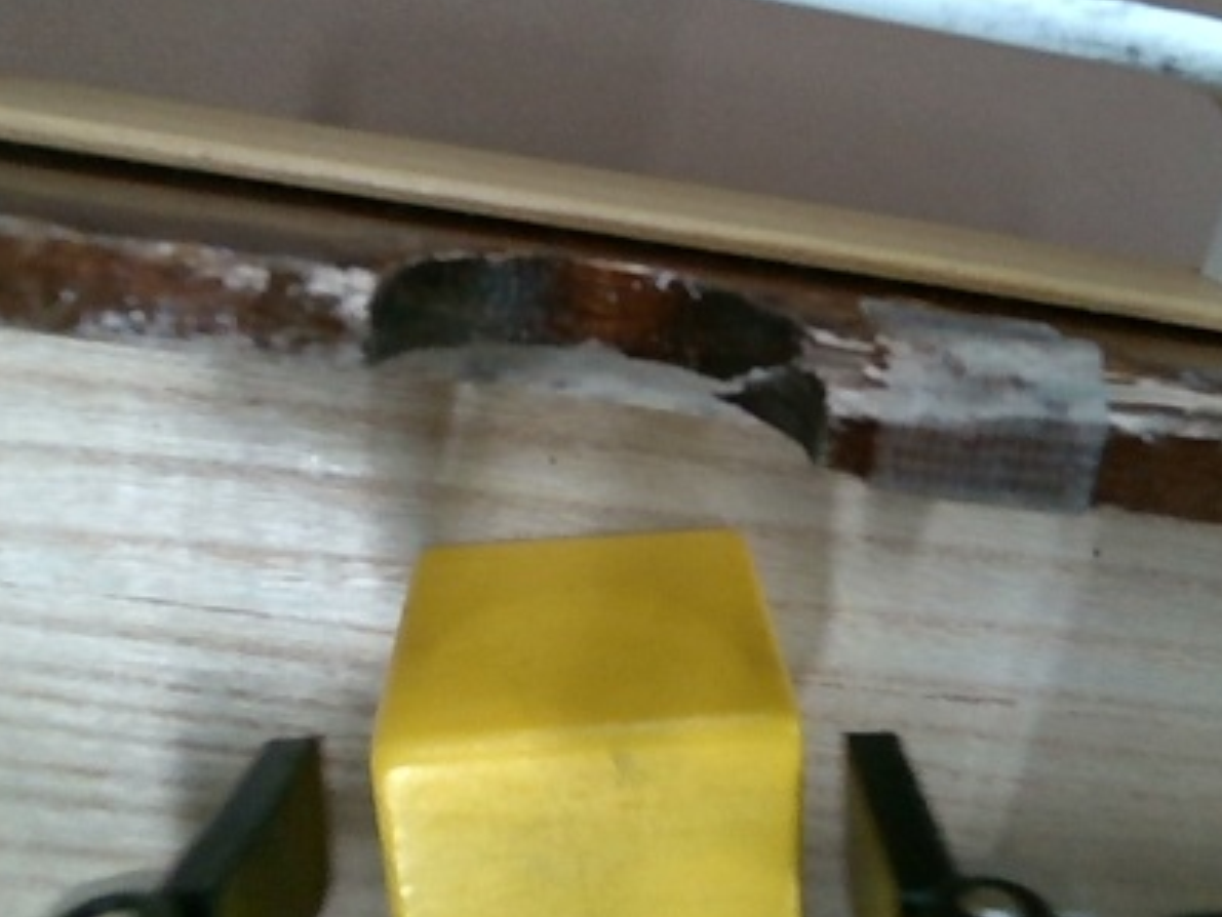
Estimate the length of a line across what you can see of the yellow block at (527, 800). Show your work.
Physical size ≈ 4.8 cm
Edge pixels: (378, 810), (799, 784)
Size in pixels = sqrt((799 - 378)^2 + (810 - 784)^2) = 422 px
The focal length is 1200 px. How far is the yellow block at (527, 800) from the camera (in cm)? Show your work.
Distance from the camera = focal length * physical size / size in pixels = 1200 * 4.8 / 422 = 13.6 cm
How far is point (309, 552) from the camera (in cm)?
17.5
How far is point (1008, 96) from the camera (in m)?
0.282
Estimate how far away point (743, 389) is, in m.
0.113
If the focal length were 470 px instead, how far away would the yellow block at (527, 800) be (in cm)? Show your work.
Distance from the camera = focal length * physical size / size in pixels = 470 * 4.8 / 422 = 5.3 cm
